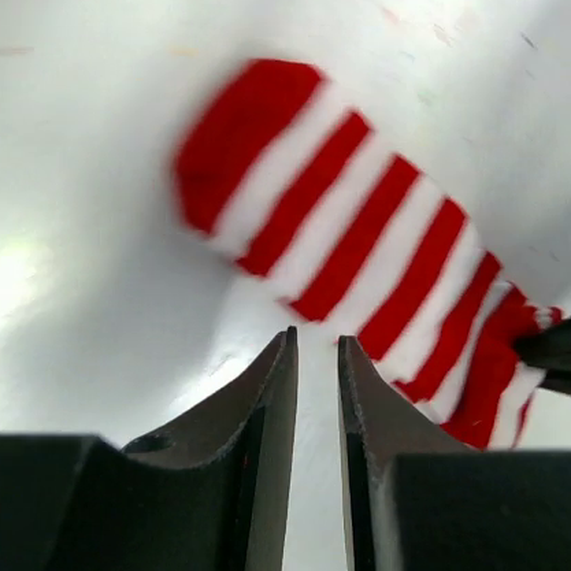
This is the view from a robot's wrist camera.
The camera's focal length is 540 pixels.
In this image, is the sock narrower than 20 cm? Yes
How far does the sock extend at its longest in cm? No need to be exact. 18 cm
Distance of the sock from the lens in cm? No need to be exact. 22 cm
